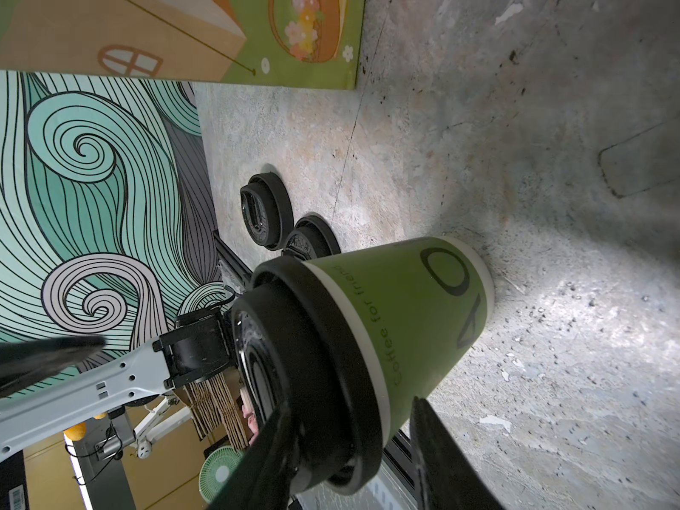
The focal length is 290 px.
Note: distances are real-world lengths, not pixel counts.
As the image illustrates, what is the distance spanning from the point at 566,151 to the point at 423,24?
0.319 feet

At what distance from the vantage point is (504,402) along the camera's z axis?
168mm

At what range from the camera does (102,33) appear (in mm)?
123

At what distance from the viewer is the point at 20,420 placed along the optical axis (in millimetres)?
317

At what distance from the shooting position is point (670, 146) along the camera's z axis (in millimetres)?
91

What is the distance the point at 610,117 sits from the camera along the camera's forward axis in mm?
101

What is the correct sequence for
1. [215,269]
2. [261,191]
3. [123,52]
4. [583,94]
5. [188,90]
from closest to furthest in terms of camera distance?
[583,94] < [123,52] < [261,191] < [188,90] < [215,269]

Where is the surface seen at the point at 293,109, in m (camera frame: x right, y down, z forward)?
(-0.044, -0.131, 0.276)

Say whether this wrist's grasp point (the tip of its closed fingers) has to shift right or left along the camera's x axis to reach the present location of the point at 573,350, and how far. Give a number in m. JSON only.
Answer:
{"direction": "right", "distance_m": 0.106}

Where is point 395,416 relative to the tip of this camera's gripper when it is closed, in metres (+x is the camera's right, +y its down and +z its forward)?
(0.015, 0.002, 0.002)

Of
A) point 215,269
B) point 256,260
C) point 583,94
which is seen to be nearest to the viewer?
point 583,94

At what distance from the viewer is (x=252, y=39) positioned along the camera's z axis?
154 mm

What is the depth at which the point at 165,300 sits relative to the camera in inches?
27.11

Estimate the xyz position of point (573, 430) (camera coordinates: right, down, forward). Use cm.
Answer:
(11.6, 8.2, 13.9)

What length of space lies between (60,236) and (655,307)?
769 millimetres

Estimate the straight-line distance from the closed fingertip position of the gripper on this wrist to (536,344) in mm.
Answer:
109

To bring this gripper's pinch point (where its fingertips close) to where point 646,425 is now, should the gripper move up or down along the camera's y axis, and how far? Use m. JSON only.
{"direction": "down", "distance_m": 0.018}

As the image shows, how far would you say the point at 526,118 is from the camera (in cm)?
12.3

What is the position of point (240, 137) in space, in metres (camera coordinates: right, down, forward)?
(-0.138, -0.155, 0.408)

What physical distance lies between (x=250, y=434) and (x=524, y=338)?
842mm

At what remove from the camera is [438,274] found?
128 millimetres

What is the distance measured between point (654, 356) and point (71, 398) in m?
0.493

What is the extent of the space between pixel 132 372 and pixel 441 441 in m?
0.405

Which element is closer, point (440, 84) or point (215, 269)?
point (440, 84)

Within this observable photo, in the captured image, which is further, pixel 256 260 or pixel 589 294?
pixel 256 260

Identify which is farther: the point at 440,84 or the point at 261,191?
the point at 261,191

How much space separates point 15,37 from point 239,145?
31.3 centimetres
